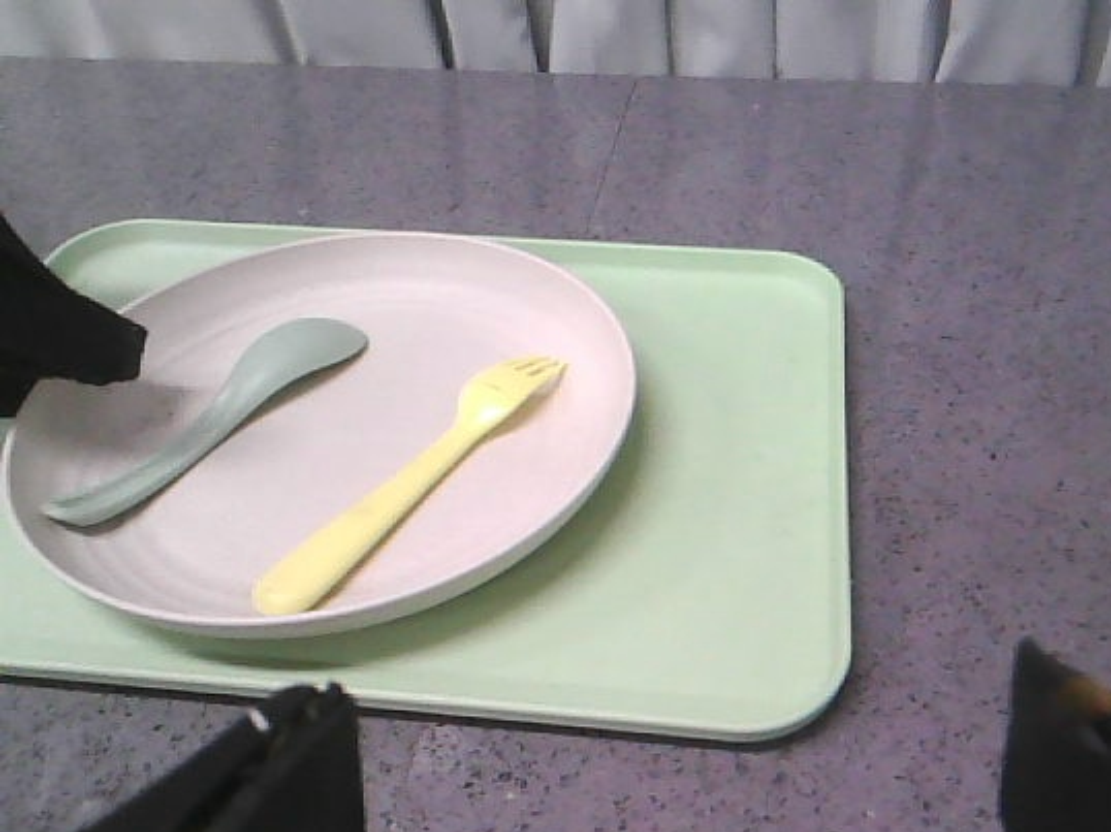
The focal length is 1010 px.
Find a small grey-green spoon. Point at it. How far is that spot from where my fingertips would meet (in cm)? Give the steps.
Where the fingertips would meet: pixel (680, 750), depth ~ 11.7 cm
Small grey-green spoon: pixel (304, 345), depth ~ 41.9 cm
Forward = object depth - fingertip depth = 41.9 - 11.7 = 30.2 cm
Right of the fingertips ~ -14.7 cm
Down from the fingertips ~ -8.4 cm
Straight-line distance = sqrt(forward**2 + right**2 + down**2) = sqrt(30.2**2 + (-14.7)**2 + (-8.4)**2) = 34.6 cm
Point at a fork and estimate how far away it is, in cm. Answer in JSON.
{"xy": [304, 577], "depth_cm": 33.9}
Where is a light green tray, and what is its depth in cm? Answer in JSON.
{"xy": [686, 608], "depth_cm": 33.3}
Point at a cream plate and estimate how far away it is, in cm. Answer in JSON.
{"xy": [447, 308], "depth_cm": 45.3}
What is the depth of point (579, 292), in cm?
42.2
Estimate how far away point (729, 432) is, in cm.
39.7
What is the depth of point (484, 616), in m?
0.332
